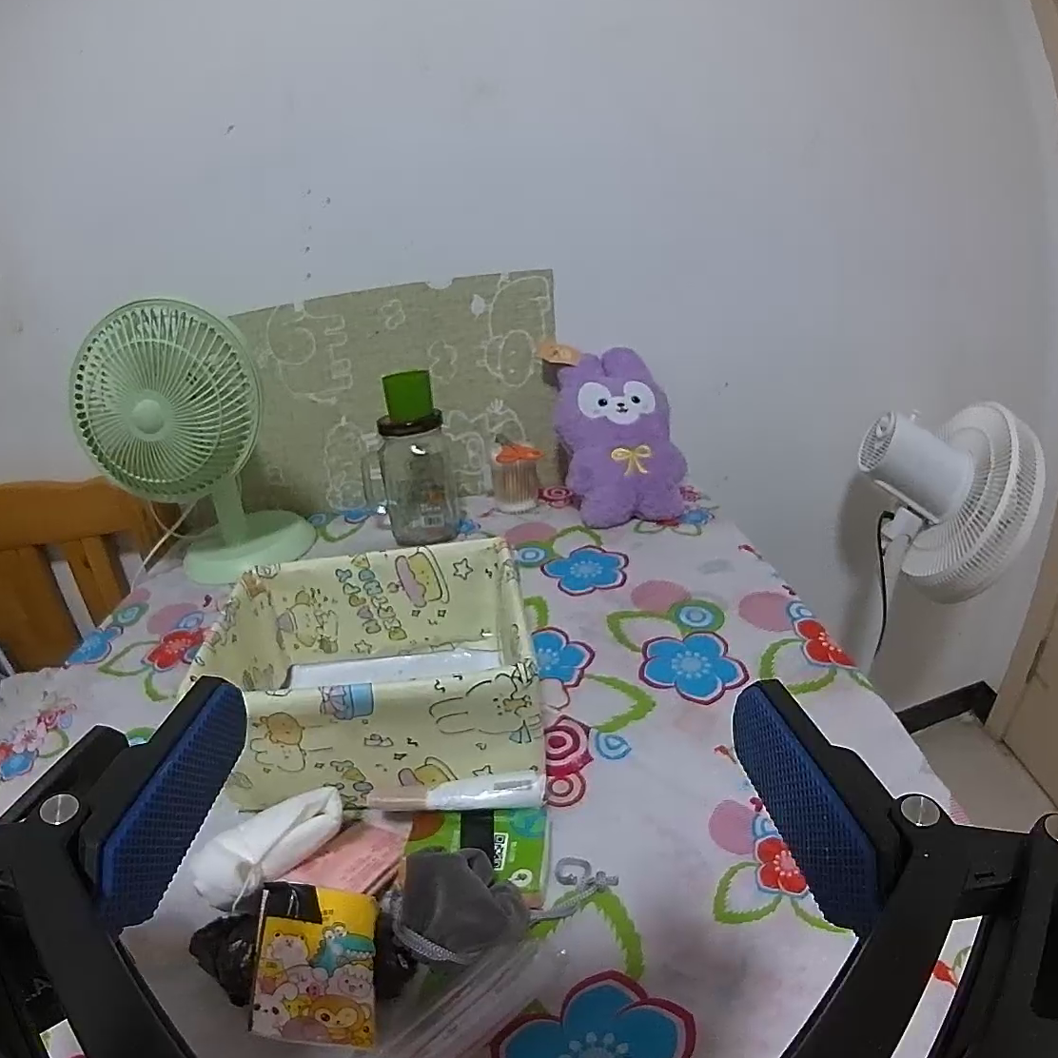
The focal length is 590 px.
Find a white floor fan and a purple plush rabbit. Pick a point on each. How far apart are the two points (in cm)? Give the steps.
White floor fan: pixel (967, 488), depth ≈ 57.5 cm
Purple plush rabbit: pixel (613, 411), depth ≈ 63.8 cm
Difference in the image plane ≈ 48.9 cm
Depth difference = 63.8 − 57.5 = 6.3 cm
Straight-line distance = √(difference in the image plane² + depth difference²) = √(48.9² + 6.3²) = 49.3 cm
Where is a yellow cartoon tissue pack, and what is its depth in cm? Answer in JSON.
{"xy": [311, 990], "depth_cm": 16.7}
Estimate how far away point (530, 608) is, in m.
0.50
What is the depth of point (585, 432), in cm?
64.2
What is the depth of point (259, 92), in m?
0.56
